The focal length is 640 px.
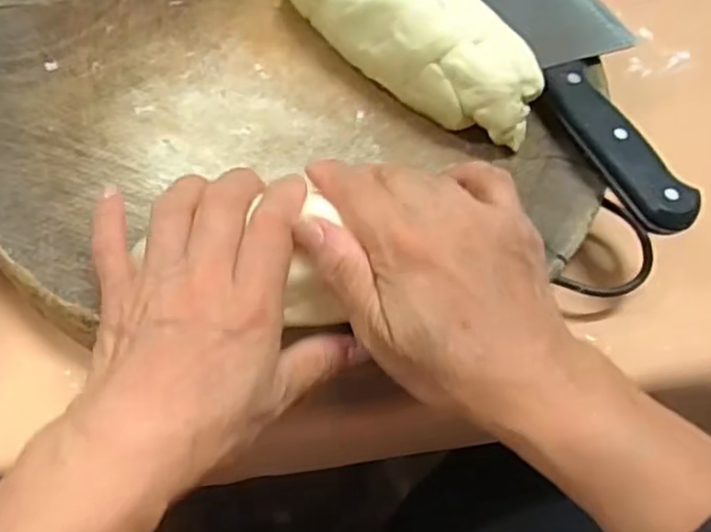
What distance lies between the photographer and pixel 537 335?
0.808 ft

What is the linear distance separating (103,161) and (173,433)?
0.17 metres

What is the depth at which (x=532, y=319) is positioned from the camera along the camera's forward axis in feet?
0.82

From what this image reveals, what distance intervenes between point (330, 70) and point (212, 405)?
225 millimetres

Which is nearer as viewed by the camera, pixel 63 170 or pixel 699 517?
pixel 699 517

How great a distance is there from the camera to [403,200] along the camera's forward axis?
0.27 m

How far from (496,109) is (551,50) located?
84 millimetres

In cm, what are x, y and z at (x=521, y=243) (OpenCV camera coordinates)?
(6.4, -0.7, 26.2)

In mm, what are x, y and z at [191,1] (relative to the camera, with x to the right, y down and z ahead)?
(-98, -153, 393)

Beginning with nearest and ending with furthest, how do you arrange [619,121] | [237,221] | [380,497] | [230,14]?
[237,221], [619,121], [230,14], [380,497]

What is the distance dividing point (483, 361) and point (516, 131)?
15.5 centimetres

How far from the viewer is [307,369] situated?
259 millimetres

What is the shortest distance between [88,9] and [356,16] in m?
0.16

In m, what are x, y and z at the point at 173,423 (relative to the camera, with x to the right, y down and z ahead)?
(-0.064, 0.055, 0.213)

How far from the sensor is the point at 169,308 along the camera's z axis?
0.774 ft

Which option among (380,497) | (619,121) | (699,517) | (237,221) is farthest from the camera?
(380,497)

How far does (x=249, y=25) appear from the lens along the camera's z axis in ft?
1.27

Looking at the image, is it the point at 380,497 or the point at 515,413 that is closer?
the point at 515,413

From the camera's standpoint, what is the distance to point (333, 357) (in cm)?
26.7

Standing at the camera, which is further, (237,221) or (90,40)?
(90,40)

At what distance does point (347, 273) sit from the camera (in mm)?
250

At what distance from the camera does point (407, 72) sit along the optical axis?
1.143 ft

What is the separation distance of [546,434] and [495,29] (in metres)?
0.20
